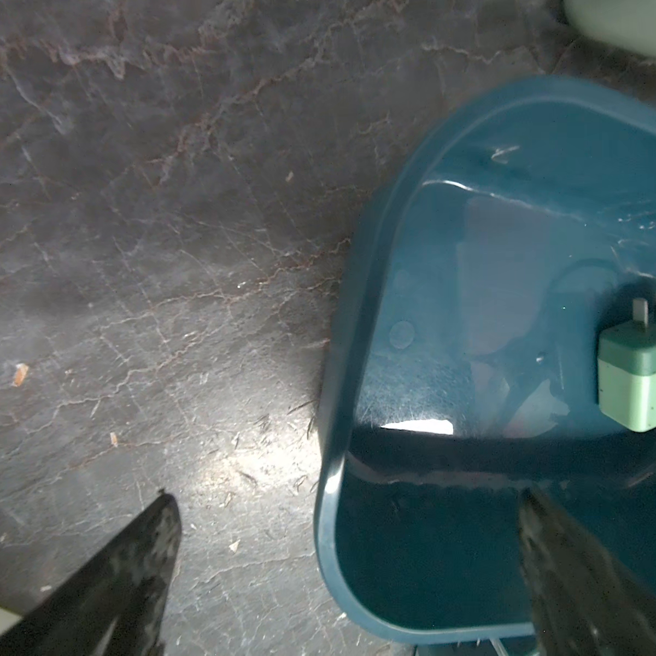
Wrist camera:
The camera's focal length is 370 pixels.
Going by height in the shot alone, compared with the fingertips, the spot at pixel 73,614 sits lower.
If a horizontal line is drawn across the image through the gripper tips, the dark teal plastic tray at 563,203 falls above it.
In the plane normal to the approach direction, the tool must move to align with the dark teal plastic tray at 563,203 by 9.9cm right and 5.7cm up.
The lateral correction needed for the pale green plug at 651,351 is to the right.
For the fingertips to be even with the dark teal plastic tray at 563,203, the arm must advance 10.8cm.
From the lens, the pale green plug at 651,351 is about 17.3cm away.
